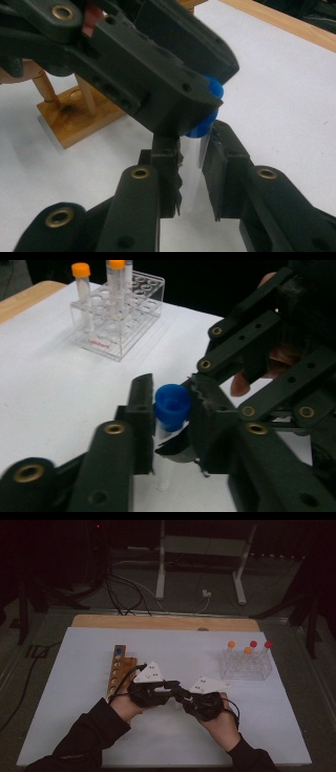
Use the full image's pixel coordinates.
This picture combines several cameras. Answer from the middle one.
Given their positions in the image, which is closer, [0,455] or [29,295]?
[0,455]

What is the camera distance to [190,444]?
0.109 m

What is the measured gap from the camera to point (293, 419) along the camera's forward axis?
0.104 metres

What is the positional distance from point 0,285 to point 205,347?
2039mm

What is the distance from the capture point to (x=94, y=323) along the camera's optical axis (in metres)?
0.343

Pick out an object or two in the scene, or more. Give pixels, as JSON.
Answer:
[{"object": "clear plastic test tube", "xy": [165, 470]}]

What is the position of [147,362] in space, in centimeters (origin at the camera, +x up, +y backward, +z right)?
(3.6, -35.0, -3.2)

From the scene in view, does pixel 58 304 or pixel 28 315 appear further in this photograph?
pixel 58 304

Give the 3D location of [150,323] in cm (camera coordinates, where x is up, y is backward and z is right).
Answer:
(11.6, -42.4, -3.3)

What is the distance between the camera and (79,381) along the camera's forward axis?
1.000 feet

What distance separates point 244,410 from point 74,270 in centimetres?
27.2

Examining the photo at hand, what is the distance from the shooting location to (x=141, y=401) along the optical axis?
8.0 centimetres

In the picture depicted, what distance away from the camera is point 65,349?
347 mm

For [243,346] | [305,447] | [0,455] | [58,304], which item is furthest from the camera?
[58,304]

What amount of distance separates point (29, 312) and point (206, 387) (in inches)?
17.34

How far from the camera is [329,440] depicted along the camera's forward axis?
1119 millimetres

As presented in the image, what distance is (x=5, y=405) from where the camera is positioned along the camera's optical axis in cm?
26.2

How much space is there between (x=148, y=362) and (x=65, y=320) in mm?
184
